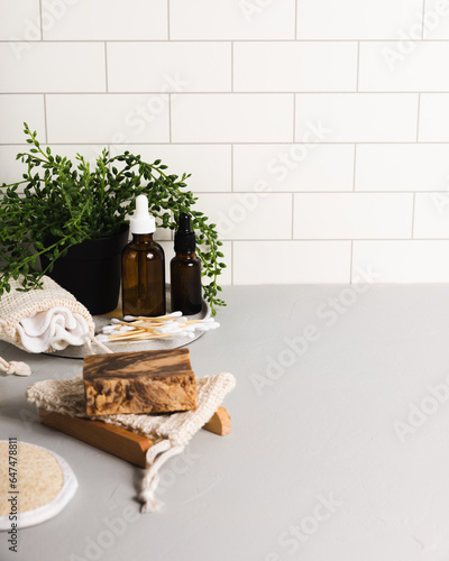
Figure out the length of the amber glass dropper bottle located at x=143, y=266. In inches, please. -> 4.2 in
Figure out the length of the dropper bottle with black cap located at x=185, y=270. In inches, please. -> 3.6 in
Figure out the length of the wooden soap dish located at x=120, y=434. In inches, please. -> 5.3 in
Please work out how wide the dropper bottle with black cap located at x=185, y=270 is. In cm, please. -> 2.6 cm
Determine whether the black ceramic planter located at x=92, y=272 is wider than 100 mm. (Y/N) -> N
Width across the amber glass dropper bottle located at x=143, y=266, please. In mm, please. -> 38 mm
